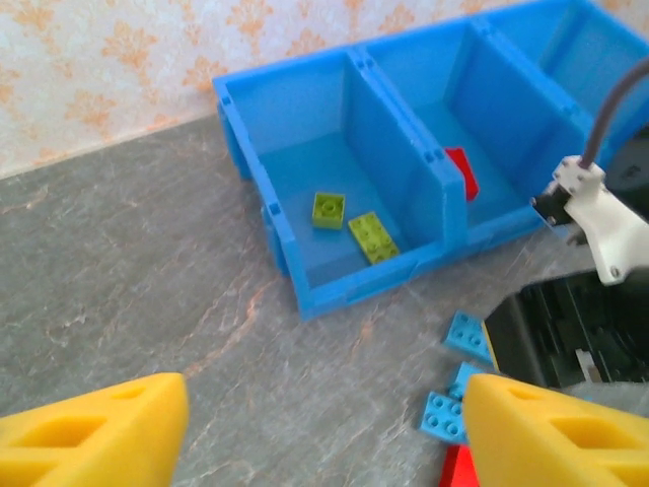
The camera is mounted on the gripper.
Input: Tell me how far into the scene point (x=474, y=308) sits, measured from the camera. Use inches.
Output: Approximately 15.5 inches
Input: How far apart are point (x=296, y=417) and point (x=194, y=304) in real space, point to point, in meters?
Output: Approximately 0.146 meters
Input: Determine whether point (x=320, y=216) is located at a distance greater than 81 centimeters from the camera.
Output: Nope
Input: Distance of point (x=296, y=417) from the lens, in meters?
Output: Approximately 0.343 meters
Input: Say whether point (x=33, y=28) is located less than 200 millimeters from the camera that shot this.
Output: Nope
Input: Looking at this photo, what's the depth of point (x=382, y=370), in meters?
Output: Approximately 0.364 meters
